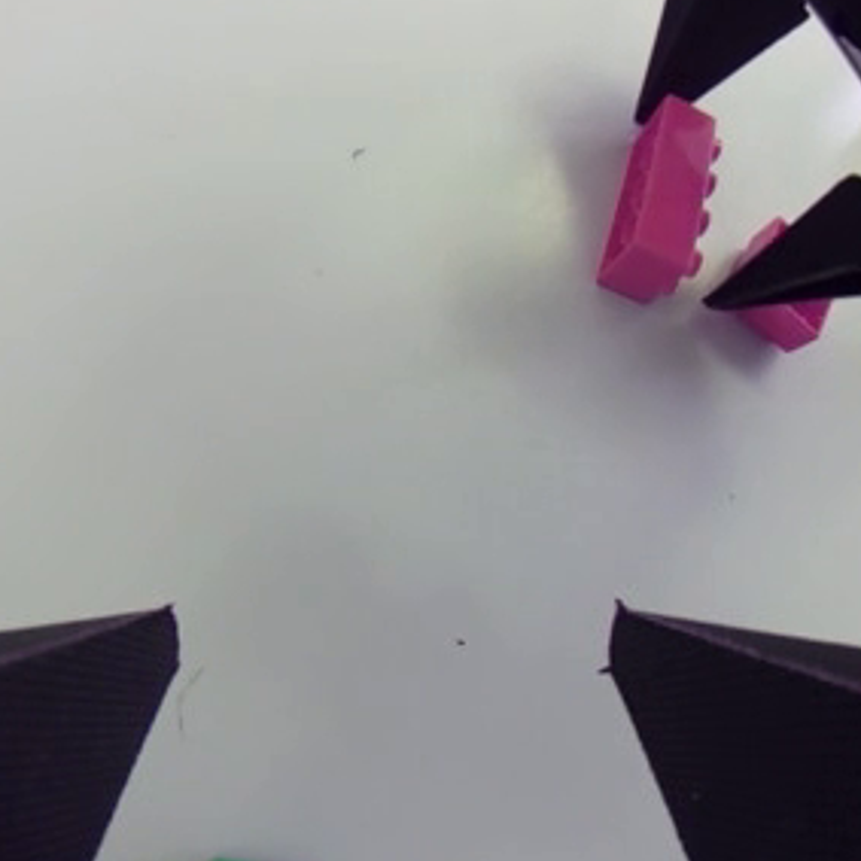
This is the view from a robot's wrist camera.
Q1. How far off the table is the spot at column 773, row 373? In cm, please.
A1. Its height is 0.0 centimeters.

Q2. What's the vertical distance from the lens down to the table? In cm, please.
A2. It's 19.4 centimeters up.

